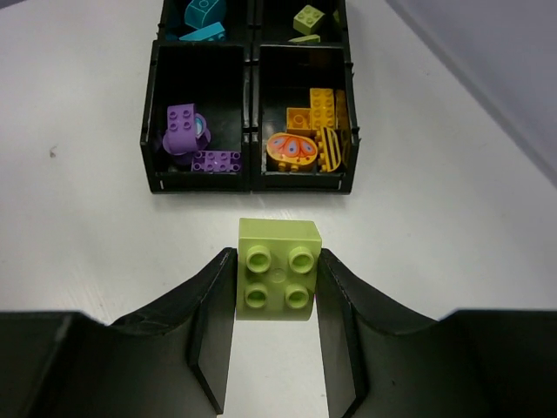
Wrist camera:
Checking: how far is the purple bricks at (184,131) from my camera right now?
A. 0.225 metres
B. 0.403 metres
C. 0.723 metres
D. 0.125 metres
B
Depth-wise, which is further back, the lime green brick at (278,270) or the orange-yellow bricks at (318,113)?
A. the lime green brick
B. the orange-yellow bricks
B
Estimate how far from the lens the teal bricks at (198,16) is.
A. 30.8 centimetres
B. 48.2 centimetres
B
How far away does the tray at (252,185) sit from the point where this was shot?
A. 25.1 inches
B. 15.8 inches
B
